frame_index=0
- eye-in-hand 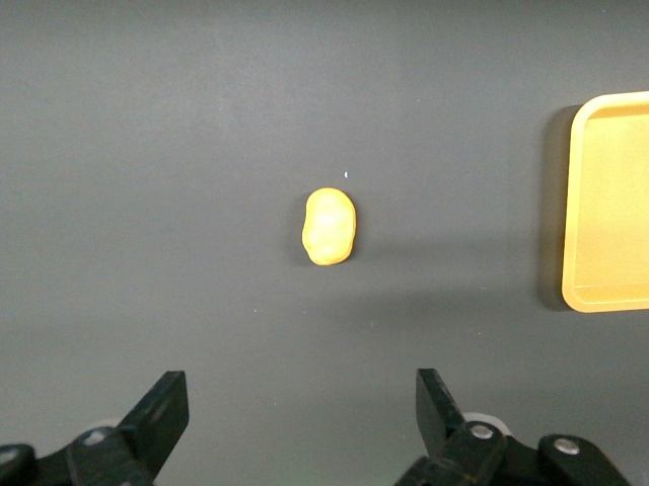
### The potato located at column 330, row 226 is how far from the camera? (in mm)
455 millimetres

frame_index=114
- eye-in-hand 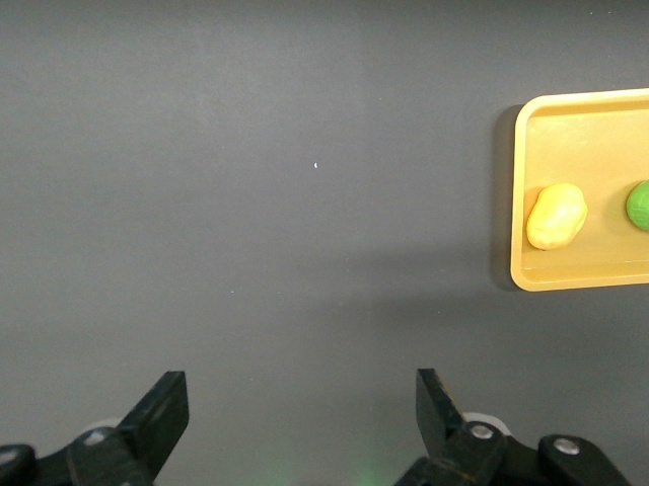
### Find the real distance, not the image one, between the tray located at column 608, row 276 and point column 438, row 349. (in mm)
254 millimetres

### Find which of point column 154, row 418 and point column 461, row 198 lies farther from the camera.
point column 461, row 198

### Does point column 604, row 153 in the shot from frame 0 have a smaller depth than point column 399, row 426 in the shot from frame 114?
yes

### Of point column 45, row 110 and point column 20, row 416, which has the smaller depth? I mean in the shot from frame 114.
point column 45, row 110

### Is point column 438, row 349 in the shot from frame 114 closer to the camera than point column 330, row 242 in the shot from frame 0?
no

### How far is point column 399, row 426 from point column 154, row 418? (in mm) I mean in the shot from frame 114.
577 millimetres

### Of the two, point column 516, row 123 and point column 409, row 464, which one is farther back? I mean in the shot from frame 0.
point column 409, row 464

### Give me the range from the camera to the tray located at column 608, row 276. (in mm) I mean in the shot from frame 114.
539 millimetres

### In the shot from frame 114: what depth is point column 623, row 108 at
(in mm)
520 millimetres

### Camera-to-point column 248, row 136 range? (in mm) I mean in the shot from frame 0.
477 millimetres

